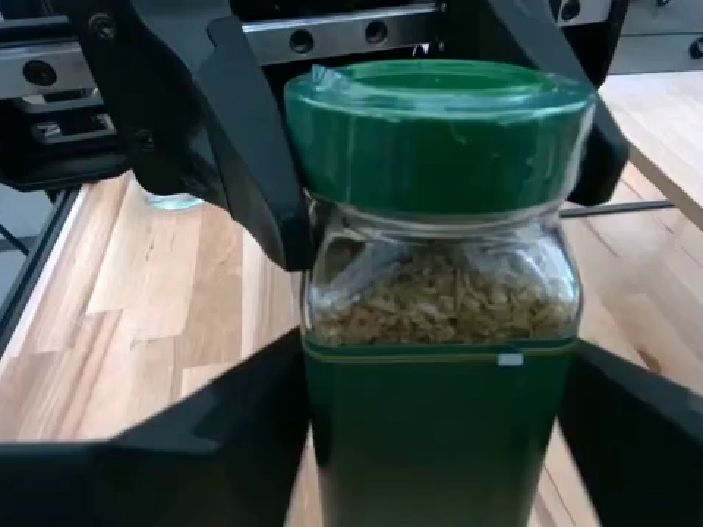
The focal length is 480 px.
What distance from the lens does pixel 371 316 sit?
2.70 inches

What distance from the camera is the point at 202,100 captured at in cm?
7.9

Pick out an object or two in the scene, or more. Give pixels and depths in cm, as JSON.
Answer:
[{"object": "green label", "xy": [337, 426], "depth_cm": 7.8}]

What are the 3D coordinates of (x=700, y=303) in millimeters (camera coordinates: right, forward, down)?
(311, 394, 36)

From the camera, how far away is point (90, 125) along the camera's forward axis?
0.14m

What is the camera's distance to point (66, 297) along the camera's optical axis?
1.444ft

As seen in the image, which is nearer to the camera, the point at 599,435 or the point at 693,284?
the point at 599,435

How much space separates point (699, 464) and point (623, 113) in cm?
36.5

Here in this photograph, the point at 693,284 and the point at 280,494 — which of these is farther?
the point at 693,284

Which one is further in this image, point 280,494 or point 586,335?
point 586,335

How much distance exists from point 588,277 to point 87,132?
1.363 ft

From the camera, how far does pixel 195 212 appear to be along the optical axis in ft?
1.73

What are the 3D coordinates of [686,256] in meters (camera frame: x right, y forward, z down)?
(0.330, 0.439, -0.007)

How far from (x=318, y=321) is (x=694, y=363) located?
1.306ft

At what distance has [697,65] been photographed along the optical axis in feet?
8.87

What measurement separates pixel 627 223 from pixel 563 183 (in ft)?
1.63

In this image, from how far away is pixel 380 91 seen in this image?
63 millimetres

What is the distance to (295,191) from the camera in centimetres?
6.6
